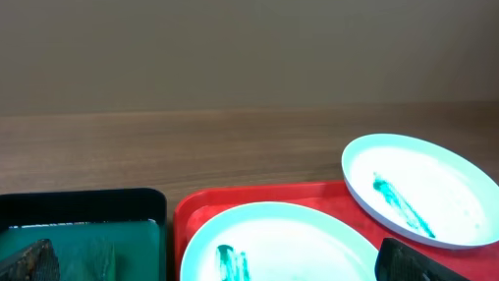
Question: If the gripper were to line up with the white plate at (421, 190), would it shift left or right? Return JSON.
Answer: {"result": "right"}

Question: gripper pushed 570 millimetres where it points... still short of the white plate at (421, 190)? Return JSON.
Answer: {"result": false}

